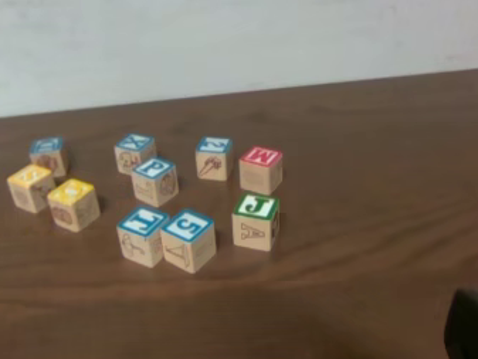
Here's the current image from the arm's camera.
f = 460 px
If the aim is to nudge the yellow-topped cube at (73, 202) so it ends up nearer the green block at (258, 207), should the gripper contact the yellow-topped cube at (73, 202) on its left or right side from the camera's perspective?
left
Trading the positions of the green block at (258, 207) and the yellow-topped cube at (73, 202), which of them, the yellow-topped cube at (73, 202) or the green block at (258, 207), moves to the left?
the green block
